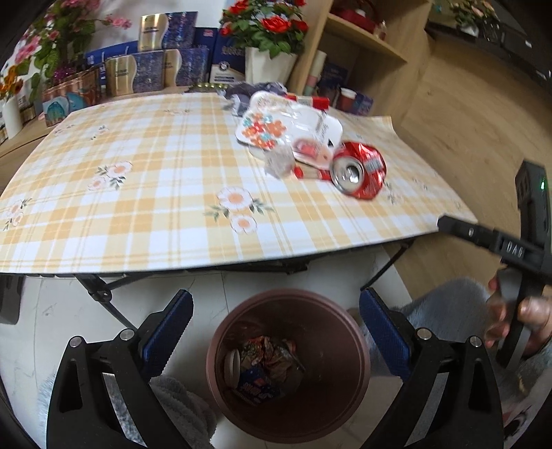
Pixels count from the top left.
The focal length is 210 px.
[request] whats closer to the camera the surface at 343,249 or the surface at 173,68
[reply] the surface at 343,249
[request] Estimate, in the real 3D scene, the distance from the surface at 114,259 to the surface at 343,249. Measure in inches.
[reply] 9.2 inches
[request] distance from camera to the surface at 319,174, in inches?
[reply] 11.9 inches
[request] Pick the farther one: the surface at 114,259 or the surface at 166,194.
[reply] the surface at 166,194
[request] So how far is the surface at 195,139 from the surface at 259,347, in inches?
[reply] 18.4 inches
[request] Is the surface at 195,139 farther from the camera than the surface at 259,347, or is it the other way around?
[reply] the surface at 259,347
